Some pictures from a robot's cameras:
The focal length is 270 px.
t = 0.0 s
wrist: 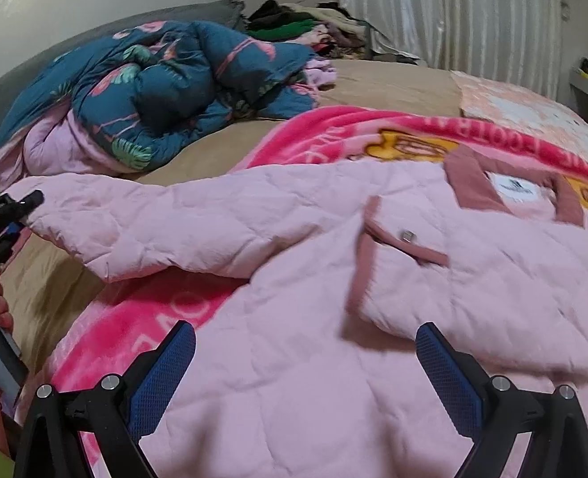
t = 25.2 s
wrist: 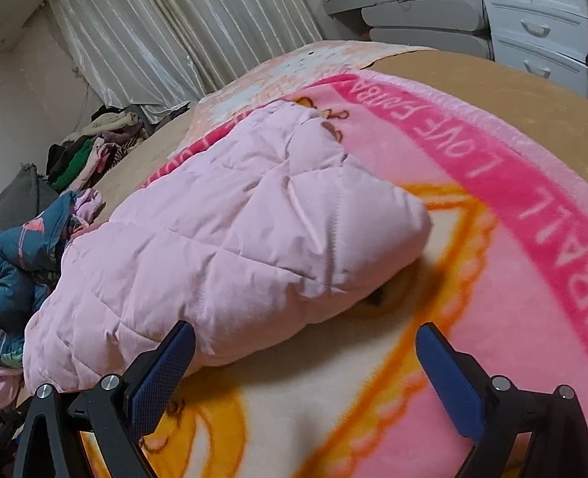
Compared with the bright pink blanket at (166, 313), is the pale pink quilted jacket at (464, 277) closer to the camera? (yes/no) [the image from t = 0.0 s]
Yes

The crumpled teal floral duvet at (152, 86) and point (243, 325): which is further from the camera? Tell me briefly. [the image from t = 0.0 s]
The crumpled teal floral duvet at (152, 86).

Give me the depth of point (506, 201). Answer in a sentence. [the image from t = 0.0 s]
That's 27.9 cm.

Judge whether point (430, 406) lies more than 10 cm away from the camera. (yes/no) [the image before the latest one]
Yes

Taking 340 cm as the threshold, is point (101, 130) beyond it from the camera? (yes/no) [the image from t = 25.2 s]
No

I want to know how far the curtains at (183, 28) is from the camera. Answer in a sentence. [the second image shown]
It's roughly 174.8 cm from the lens.

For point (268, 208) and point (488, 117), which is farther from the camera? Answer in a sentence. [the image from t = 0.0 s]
That would be point (488, 117).

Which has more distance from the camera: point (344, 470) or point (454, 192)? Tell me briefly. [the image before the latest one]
Point (454, 192), by depth.

